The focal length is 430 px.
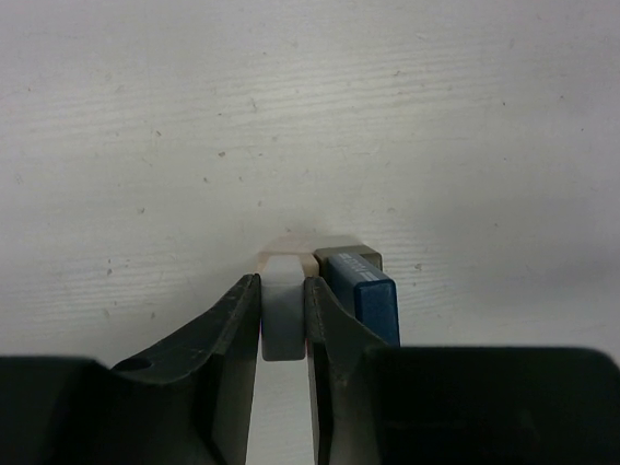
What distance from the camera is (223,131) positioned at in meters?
0.218

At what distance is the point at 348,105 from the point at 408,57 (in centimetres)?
4.1

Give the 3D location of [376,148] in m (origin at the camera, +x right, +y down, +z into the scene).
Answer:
(0.036, -0.045, 0.229)

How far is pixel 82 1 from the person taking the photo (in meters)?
0.203

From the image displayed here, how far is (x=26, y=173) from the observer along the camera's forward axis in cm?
20.8

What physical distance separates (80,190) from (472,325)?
226 mm

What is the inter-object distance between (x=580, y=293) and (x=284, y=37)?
0.732 feet

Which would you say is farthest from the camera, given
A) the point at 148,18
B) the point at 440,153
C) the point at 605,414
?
the point at 440,153

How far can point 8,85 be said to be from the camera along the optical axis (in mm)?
202

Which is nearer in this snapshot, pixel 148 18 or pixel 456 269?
pixel 148 18

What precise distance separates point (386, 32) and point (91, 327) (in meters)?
0.219

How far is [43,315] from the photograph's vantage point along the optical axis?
0.710 ft

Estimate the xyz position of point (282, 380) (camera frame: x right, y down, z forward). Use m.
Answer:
(-0.015, 0.082, 0.237)

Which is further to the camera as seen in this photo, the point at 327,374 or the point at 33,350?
the point at 33,350

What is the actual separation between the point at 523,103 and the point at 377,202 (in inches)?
3.87

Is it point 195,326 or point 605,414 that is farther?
point 195,326

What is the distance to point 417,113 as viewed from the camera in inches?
9.05

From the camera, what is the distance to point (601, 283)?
25.5cm

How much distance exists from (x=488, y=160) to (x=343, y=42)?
0.333 feet

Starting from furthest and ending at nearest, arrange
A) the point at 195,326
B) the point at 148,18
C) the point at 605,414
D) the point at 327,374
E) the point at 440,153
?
the point at 440,153 → the point at 148,18 → the point at 195,326 → the point at 327,374 → the point at 605,414

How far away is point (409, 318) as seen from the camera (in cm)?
24.2

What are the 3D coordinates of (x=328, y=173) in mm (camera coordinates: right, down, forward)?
(10, -31, 227)

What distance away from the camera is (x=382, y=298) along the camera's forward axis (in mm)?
147
